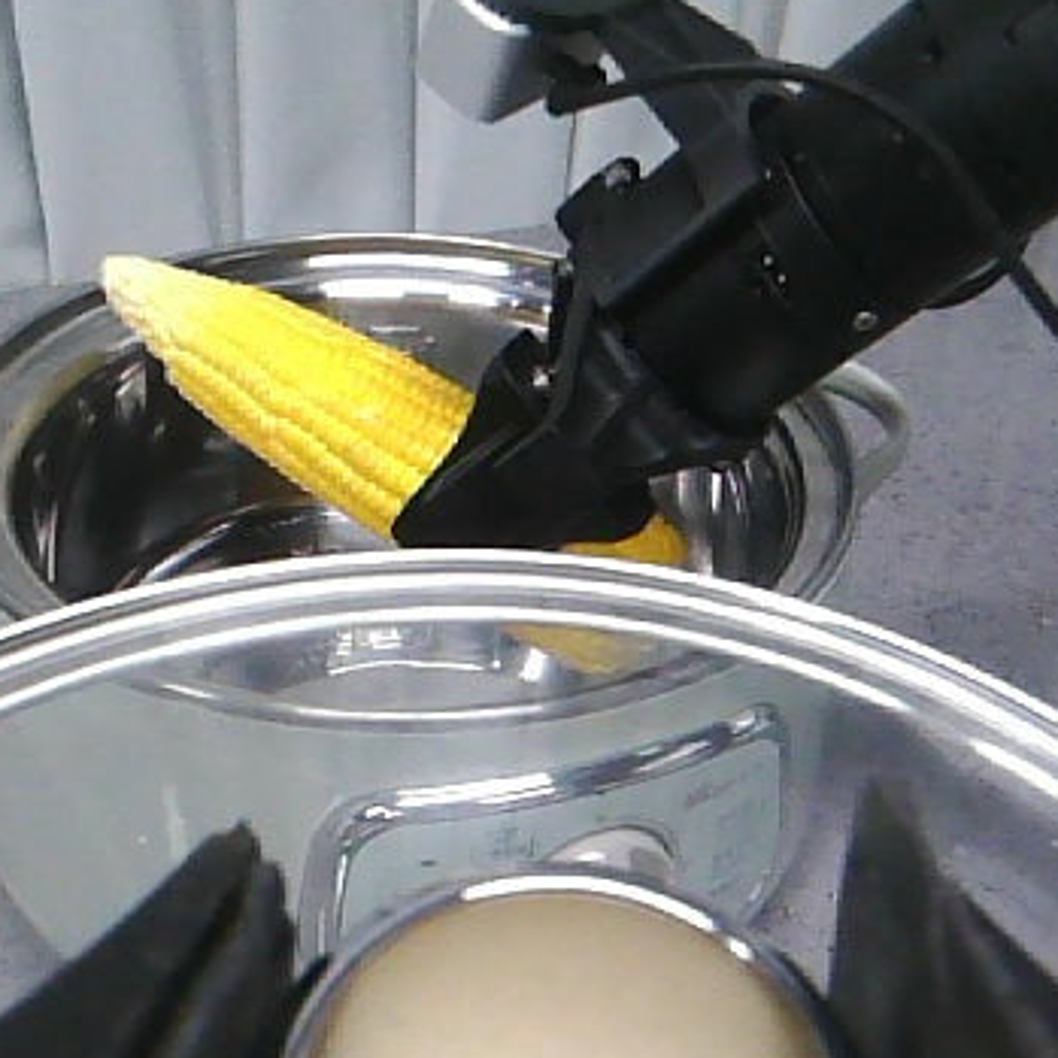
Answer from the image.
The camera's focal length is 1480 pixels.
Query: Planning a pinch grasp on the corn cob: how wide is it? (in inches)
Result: 1.6 inches
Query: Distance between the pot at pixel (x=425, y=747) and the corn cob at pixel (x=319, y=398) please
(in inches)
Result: 5.3 inches
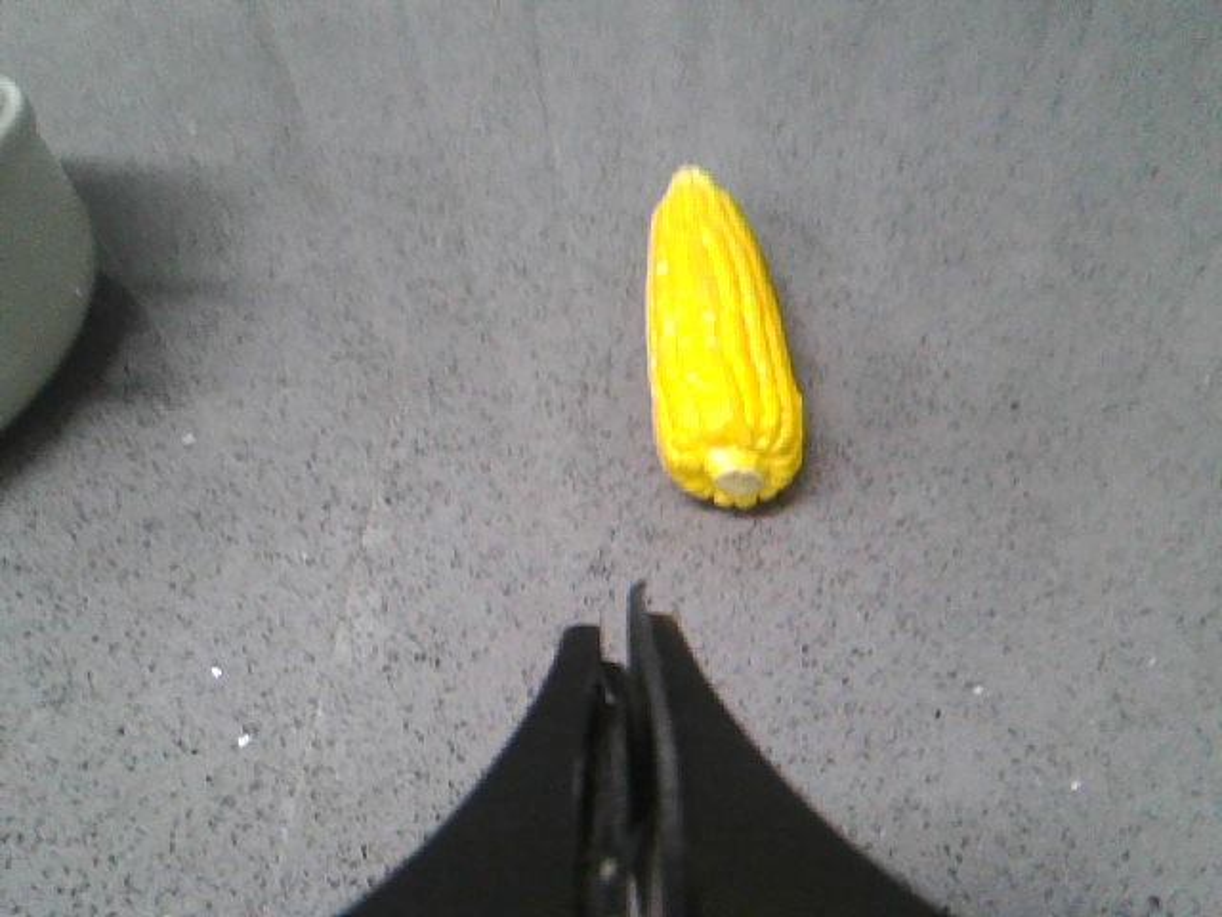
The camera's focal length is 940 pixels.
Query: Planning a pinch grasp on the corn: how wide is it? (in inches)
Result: 1.9 inches
